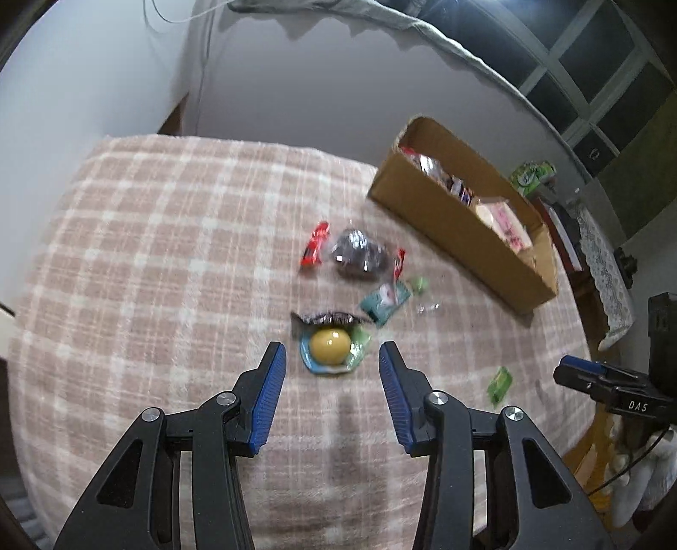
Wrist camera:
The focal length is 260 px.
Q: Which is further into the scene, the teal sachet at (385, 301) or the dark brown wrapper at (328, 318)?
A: The teal sachet
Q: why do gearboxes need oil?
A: Oil reduces friction and wear between the gear teeth and carries heat away.
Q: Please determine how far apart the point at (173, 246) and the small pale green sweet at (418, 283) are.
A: 0.211 metres
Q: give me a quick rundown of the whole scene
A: Two black gripper fingers with blue pads reach over a table covered in a pale checked cloth. A round yellowish item sits on an opened wrapper between them, with other small wrapped items scattered nearby. An open cardboard box holding more packets is at the upper right, below a dark paned window.
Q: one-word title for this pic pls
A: Sweets
